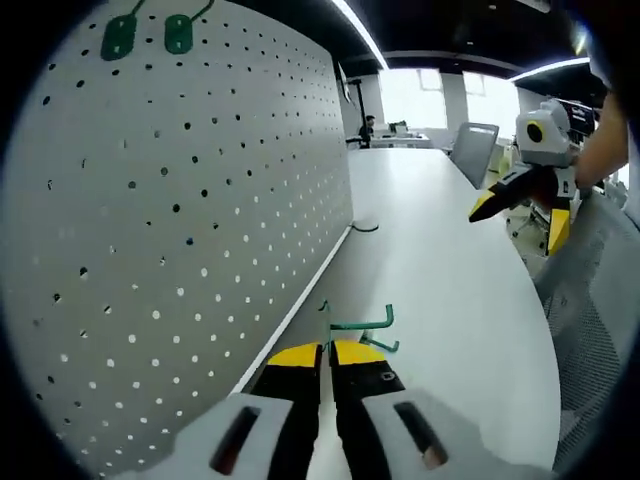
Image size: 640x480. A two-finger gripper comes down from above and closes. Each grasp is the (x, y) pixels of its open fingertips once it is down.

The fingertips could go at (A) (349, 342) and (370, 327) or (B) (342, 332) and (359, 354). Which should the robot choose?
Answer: B

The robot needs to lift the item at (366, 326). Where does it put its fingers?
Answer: [[312, 355], [410, 319]]

